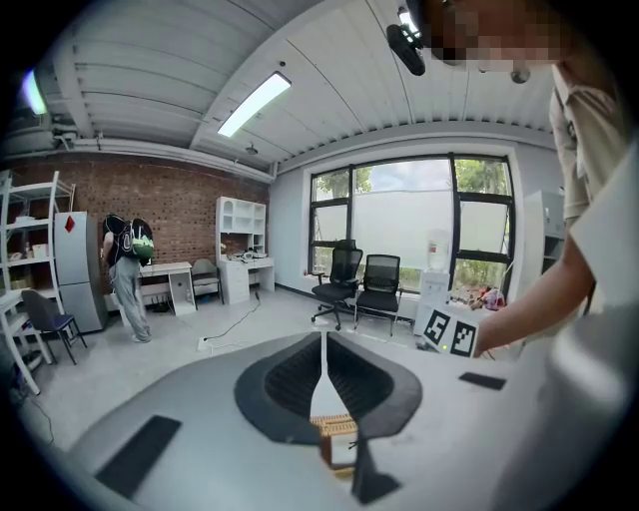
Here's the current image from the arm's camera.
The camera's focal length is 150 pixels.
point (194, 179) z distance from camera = 2.07 m.
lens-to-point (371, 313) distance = 2.29 m.
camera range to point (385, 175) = 2.27 m.
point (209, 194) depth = 2.36 m.
